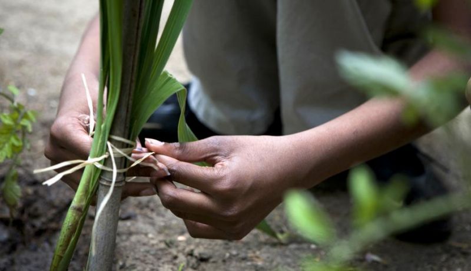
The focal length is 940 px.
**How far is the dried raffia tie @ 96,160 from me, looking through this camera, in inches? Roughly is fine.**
33 in

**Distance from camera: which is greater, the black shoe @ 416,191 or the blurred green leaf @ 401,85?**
The black shoe

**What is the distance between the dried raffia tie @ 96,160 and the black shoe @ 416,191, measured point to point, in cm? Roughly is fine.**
52 cm

